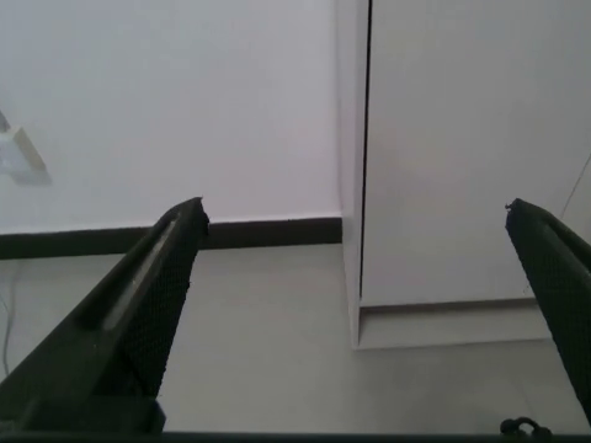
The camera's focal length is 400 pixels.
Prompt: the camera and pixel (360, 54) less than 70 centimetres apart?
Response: yes

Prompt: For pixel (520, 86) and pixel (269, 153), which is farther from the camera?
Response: pixel (269, 153)

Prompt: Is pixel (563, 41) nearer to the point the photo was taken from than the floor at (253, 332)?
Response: yes

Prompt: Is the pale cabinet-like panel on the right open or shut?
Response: It looks shut.

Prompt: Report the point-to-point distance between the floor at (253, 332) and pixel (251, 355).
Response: about 4 centimetres

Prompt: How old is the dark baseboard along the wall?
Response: I can't tell the baseboard's age from the photo.

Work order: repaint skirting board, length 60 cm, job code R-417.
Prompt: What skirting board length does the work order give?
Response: 60 cm

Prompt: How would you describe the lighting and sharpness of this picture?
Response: The lighting is dim and the picture looks a little soft.

